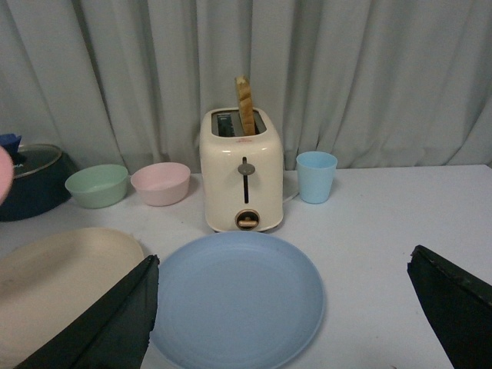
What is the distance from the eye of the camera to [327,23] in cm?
52.8

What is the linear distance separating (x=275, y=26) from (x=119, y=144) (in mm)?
407

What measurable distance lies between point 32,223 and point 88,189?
0.401 feet

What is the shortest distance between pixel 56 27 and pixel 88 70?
8.1cm

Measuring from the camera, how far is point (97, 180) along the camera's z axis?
675 mm

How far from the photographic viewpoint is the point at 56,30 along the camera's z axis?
0.531m

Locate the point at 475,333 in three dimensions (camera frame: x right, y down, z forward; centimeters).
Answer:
(5.6, 3.6, 7.4)

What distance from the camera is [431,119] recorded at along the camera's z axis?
65.1 cm

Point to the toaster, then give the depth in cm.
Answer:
(242, 181), 45.6 cm

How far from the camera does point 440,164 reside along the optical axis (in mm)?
735

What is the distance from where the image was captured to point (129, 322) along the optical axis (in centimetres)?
7.9

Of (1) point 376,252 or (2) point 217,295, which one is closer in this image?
(2) point 217,295

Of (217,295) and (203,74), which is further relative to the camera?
(203,74)

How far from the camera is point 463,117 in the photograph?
2.142 ft

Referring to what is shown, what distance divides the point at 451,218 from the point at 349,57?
35.0cm

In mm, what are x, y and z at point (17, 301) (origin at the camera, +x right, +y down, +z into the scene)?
(-305, 152, 405)

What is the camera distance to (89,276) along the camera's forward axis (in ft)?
1.450

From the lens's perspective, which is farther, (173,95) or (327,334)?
(173,95)
